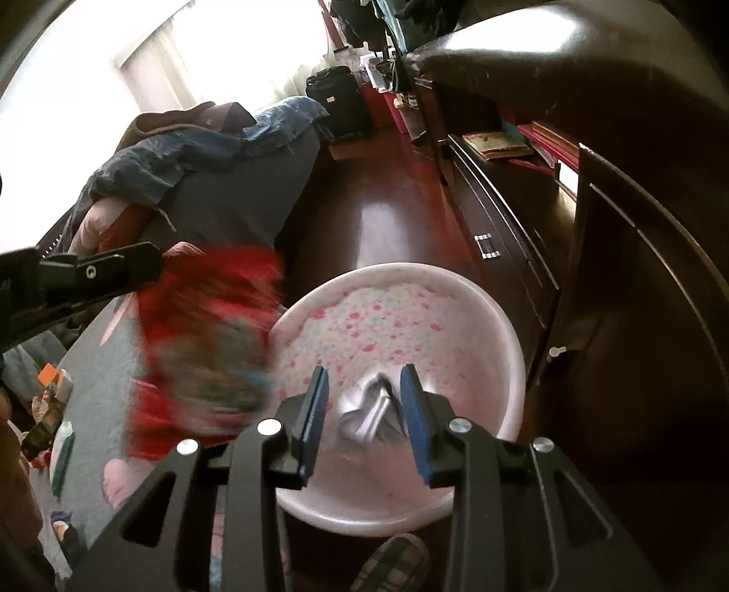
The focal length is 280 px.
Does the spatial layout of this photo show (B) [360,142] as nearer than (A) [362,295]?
No

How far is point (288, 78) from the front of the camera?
2.050 metres

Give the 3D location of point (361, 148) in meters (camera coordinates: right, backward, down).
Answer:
(-0.037, -2.031, -1.250)

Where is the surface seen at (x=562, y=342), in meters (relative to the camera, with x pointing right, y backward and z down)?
(0.211, -0.245, 0.043)

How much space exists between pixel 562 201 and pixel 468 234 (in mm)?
568

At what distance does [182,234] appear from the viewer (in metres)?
0.565

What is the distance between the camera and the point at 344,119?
6.971ft

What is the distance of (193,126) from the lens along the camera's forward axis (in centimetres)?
59.5

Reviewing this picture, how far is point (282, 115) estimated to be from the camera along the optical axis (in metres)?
1.142

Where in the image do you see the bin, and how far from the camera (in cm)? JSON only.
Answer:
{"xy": [510, 337], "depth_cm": 16.5}

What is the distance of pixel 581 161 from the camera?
5.13 inches

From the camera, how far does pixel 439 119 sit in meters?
0.650

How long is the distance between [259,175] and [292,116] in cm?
61.2

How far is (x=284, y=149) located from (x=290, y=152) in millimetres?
56

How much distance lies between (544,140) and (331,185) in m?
1.554

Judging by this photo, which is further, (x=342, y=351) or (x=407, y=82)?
(x=407, y=82)

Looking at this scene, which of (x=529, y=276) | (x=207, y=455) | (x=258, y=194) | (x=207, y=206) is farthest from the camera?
(x=258, y=194)

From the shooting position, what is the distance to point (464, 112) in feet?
1.885
